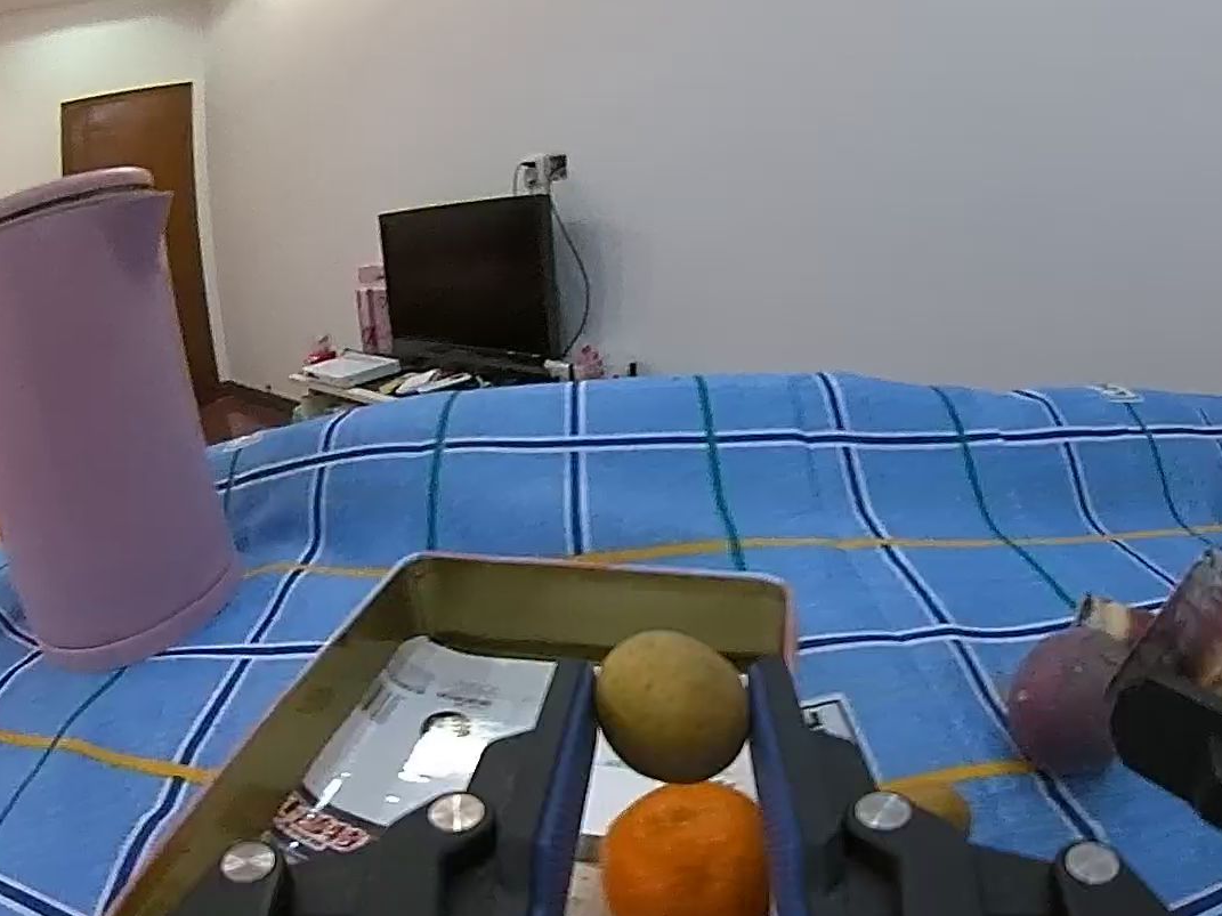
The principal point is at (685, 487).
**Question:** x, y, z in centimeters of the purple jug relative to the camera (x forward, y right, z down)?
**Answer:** (26.1, -24.6, 1.2)

